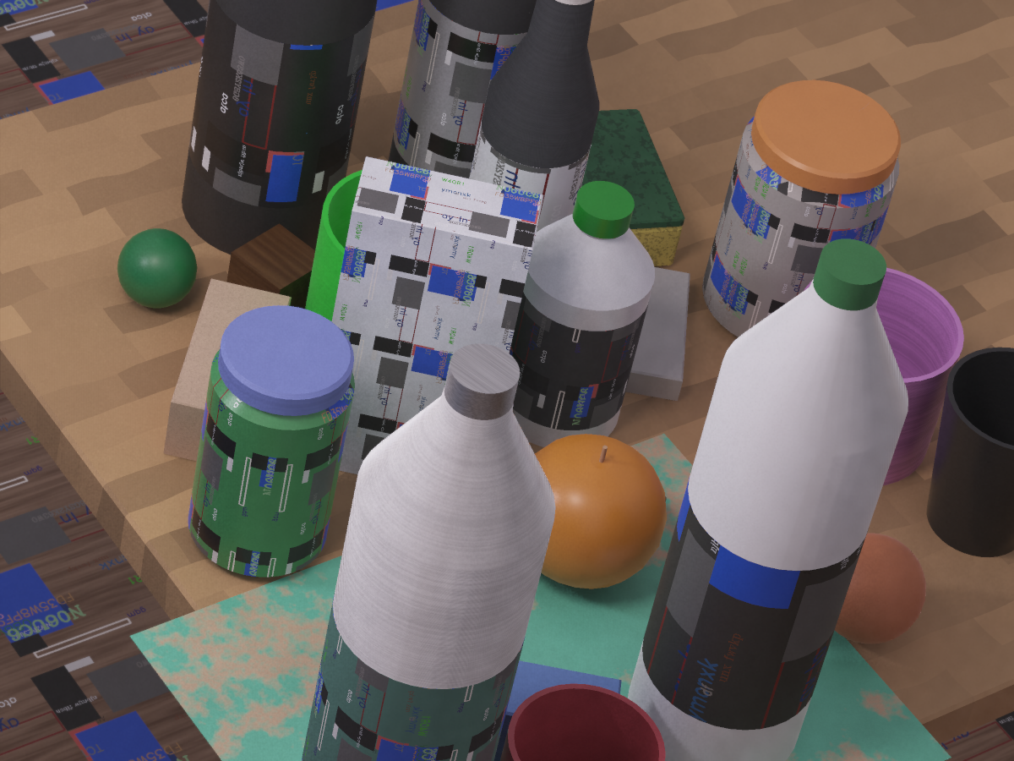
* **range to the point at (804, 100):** 2.04 meters
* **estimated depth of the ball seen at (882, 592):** 1.90 meters
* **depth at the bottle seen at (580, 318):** 1.94 meters
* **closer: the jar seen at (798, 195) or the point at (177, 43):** the jar seen at (798, 195)
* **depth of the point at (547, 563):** 1.90 meters
